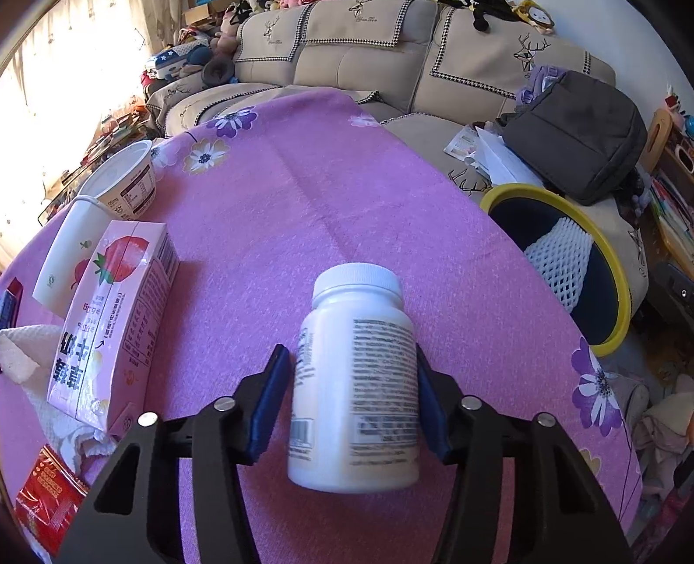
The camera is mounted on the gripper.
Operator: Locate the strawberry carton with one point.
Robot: (114, 322)
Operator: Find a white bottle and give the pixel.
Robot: (355, 383)
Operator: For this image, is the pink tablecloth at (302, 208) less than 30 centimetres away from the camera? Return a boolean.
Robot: true
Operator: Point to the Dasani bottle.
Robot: not found
